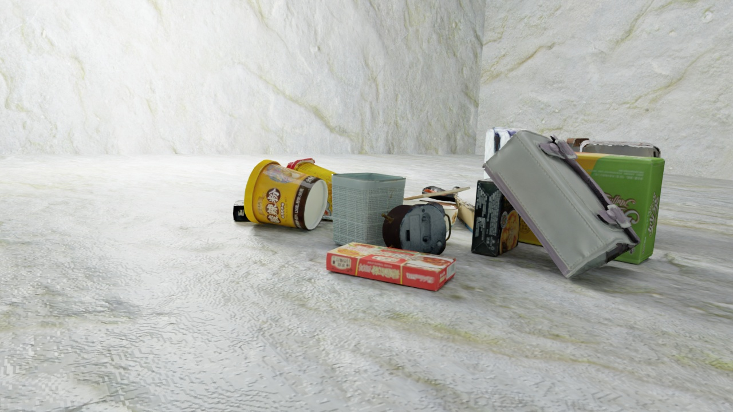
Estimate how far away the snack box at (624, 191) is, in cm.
84.6
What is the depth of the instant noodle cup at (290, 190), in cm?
93.7
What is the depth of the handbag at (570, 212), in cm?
73.5
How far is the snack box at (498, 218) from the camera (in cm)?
83.7
